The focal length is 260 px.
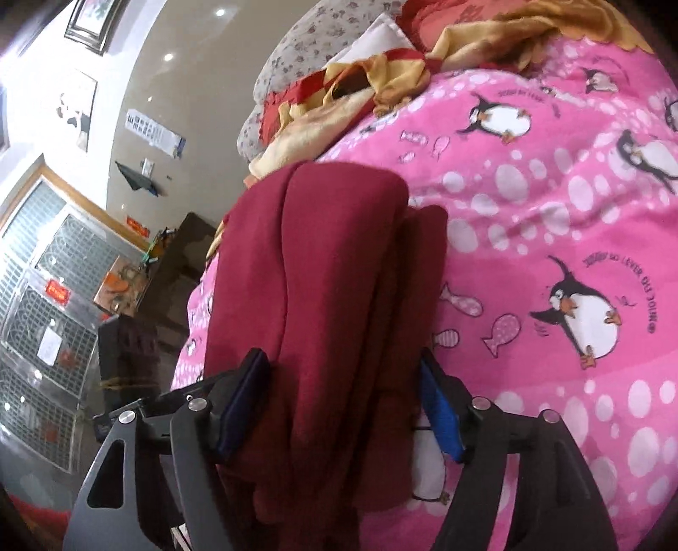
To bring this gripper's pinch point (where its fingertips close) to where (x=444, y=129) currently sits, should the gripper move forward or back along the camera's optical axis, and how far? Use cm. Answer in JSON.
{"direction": "forward", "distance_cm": 2.3}

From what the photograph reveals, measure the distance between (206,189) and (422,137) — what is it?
69.27 inches

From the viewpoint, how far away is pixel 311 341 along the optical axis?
0.103 m

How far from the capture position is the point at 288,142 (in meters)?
0.295

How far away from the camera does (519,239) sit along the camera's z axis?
11.8 cm

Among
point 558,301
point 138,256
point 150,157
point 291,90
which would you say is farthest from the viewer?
point 138,256

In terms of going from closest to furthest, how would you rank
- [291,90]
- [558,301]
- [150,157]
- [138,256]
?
[558,301] < [291,90] < [150,157] < [138,256]

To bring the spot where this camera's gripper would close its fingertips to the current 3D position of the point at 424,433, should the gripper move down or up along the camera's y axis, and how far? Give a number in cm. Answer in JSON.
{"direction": "down", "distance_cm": 3.3}

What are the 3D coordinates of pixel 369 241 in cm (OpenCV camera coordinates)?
(1.2, -1.8, 10.6)

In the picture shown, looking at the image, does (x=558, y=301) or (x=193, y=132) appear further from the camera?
(x=193, y=132)

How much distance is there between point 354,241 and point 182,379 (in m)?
0.504

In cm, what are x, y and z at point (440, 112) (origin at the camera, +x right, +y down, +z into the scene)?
(7.6, -13.0, 15.5)

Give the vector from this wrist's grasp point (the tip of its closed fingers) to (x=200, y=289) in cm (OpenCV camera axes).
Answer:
(-32.1, -2.6, 40.8)

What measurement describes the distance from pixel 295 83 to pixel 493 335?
740 mm

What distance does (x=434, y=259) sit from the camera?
117mm

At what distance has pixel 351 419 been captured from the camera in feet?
0.324

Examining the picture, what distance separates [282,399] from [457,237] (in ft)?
0.399

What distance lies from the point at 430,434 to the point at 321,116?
13.63 inches

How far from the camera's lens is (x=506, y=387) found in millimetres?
88

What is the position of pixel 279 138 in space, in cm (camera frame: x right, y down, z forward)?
(-8.4, -20.2, 31.3)

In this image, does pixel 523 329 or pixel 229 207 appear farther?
pixel 229 207

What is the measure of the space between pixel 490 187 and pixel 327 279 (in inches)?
4.42

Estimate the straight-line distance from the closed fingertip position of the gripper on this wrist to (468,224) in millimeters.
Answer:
102

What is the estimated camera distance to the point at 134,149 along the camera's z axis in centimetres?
121.7

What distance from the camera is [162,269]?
1.491 metres

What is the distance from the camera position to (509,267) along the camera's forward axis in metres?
0.115

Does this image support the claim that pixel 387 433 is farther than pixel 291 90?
No
